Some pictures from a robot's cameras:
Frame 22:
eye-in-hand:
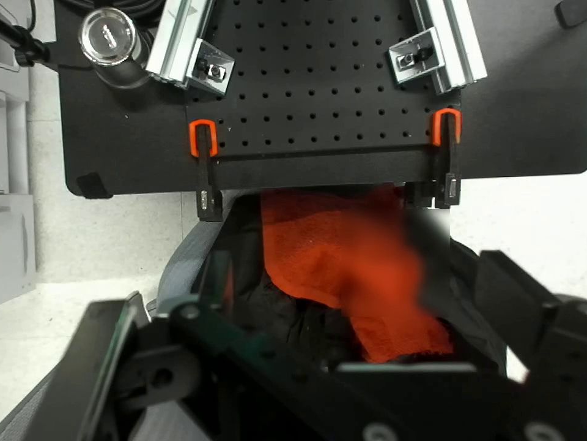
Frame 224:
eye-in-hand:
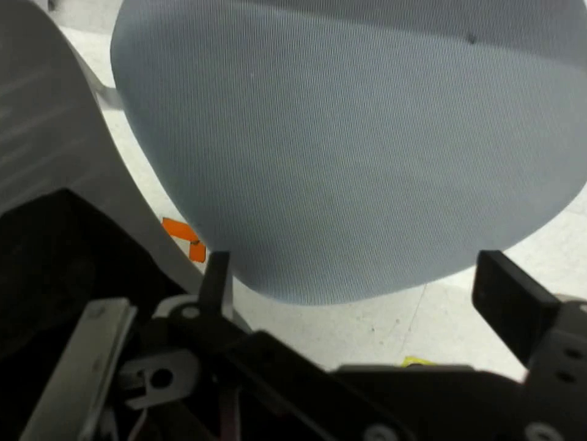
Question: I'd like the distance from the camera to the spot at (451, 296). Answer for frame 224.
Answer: 44.9 in

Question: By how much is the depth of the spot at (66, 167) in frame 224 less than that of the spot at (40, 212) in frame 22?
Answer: 31.2 in

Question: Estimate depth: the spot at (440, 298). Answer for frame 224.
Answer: 45.2 in

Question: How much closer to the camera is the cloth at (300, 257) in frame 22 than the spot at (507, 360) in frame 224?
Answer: 24.4 in

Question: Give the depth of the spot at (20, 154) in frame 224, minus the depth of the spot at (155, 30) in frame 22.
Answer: -2.9 in

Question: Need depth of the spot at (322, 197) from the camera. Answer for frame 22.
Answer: 26.5 in

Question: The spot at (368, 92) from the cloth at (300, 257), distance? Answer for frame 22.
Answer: 8.3 in

